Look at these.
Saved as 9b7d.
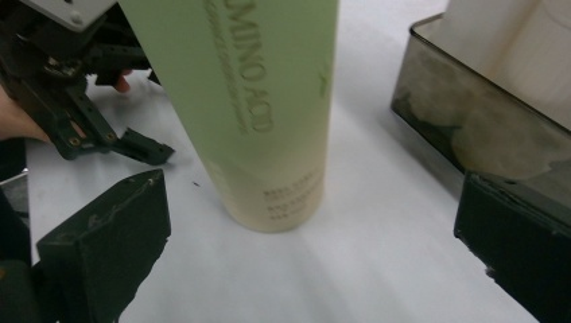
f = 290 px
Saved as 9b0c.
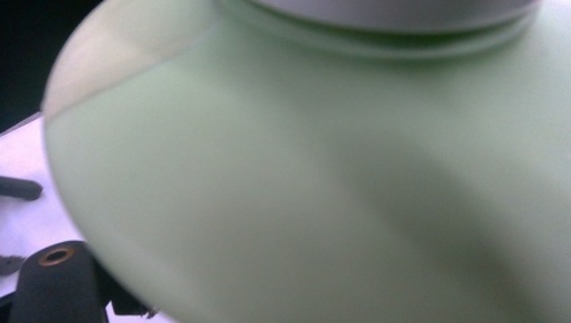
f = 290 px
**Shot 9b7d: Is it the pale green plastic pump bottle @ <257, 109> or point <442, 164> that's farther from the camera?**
Point <442, 164> is further.

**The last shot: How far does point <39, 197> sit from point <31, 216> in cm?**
Roughly 2.4cm.

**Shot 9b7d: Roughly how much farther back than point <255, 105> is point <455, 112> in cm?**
Around 9.4cm deeper.

